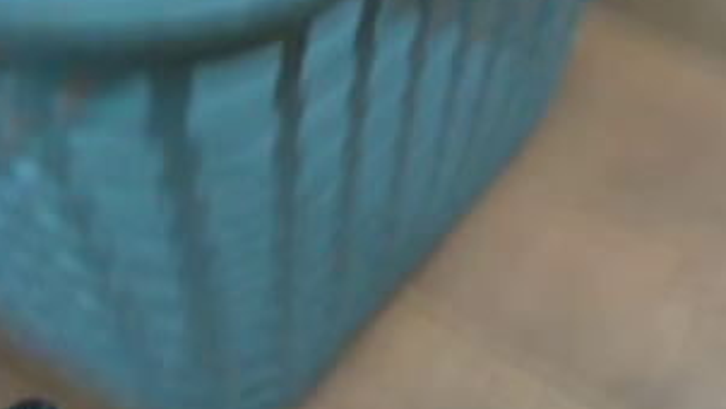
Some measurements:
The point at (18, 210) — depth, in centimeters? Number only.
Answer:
26.1
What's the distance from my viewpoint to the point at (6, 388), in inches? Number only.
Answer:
16.3
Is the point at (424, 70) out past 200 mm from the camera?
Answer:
Yep
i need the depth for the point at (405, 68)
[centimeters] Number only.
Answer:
27.4
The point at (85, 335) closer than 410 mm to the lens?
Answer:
Yep
